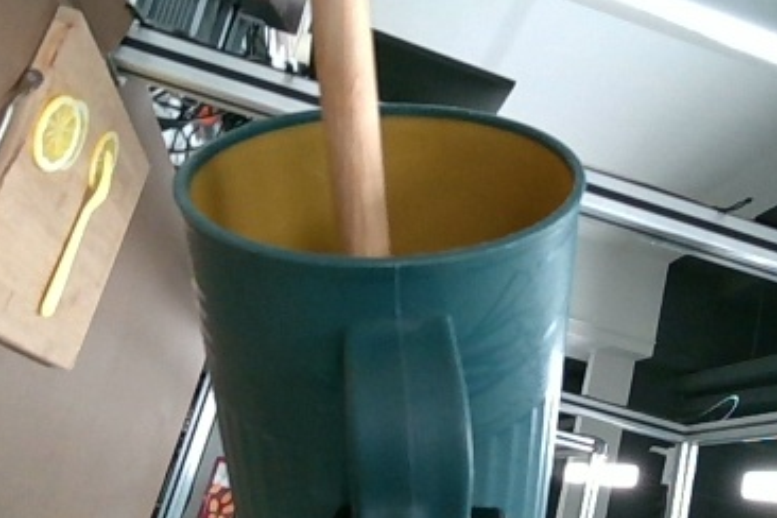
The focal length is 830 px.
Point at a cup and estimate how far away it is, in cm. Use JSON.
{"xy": [389, 387], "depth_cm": 12.0}
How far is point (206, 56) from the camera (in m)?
0.770
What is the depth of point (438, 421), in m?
0.117
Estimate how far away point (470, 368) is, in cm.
13.7
